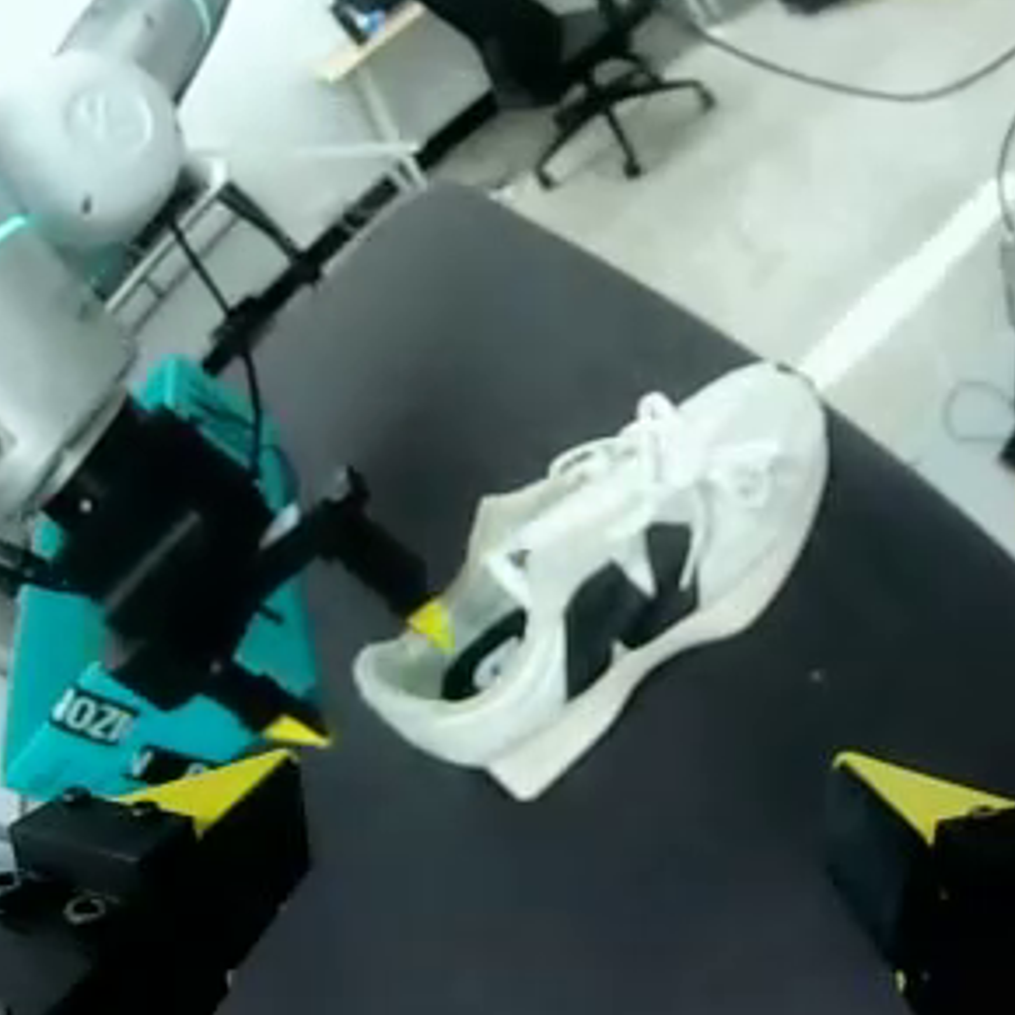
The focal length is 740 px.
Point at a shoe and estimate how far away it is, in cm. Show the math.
Location: (509, 708)
Endpoints: (402, 736), (820, 401)
Size in pixels = √((820 - 402)² + (736 - 401)²) = 536 px
Actual size ≈ 28.4 cm
Distance = focal length × actual size / size in pixels = 740 × 28.4 / 536 = 39.2 cm
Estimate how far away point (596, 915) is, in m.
0.338
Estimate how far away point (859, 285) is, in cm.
148.9
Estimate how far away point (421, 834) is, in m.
0.420
